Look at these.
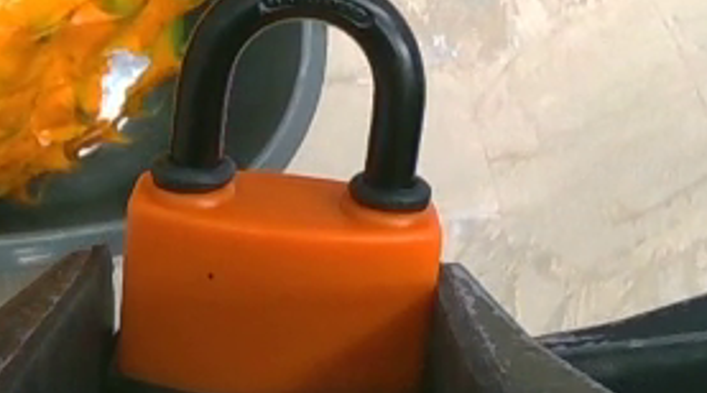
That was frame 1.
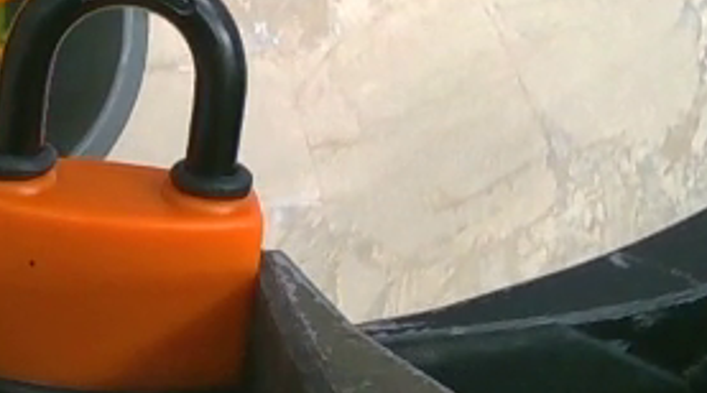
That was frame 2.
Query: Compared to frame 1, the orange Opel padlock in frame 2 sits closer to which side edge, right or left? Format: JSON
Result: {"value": "left"}
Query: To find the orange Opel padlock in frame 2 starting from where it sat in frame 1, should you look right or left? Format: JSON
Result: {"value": "left"}
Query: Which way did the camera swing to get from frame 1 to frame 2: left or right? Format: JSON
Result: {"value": "right"}
